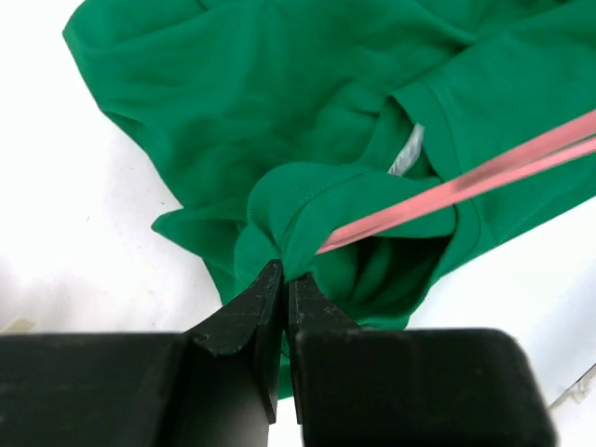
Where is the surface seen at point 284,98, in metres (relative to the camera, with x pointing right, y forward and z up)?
(-0.011, 0.254, 0.091)

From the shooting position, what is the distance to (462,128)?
22.3 centimetres

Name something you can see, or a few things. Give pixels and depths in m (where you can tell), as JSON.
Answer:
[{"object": "hanger", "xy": [466, 182]}, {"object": "t-shirt", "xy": [307, 199], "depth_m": 0.154}]

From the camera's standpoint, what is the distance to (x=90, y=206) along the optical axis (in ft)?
1.090

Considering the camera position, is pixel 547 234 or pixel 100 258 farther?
pixel 100 258

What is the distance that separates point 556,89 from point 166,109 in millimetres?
248

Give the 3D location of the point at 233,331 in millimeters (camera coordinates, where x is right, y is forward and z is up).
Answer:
(-14, 78, -22)

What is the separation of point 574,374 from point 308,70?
30.9cm

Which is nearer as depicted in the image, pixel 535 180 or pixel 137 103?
pixel 535 180

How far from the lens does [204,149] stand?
0.265 metres

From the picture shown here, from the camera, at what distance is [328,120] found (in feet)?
0.855

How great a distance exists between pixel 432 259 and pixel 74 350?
21.6 cm

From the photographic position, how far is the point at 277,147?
0.266m

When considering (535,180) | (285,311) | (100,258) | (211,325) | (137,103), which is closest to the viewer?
(211,325)

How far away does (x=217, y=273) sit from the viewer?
312mm

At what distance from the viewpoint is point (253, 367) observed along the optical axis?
64 millimetres

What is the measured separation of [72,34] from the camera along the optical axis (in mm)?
243

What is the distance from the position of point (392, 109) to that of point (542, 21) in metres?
0.097
